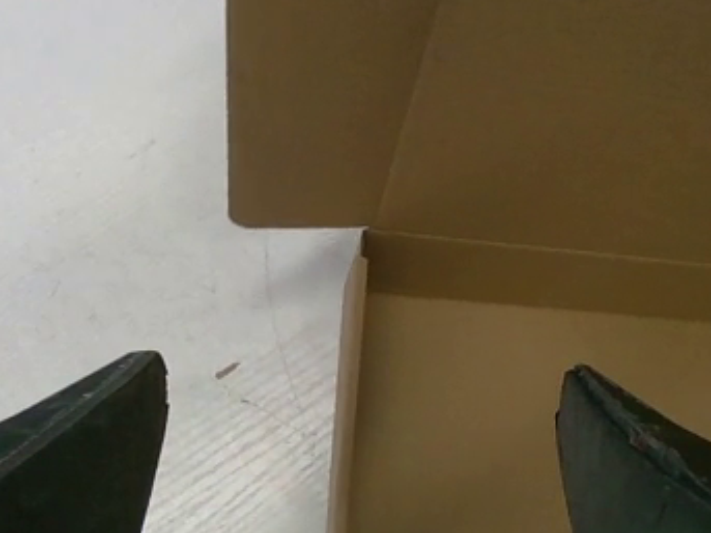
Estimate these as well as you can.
Would the box @ [664, 73] sit on the right once the photo is rotated through 180 degrees?
[A] yes
[B] no
[B]
Would the box @ [664, 73] be on the left or right hand side of a person facing the camera head-on?
[A] right
[B] left
[B]
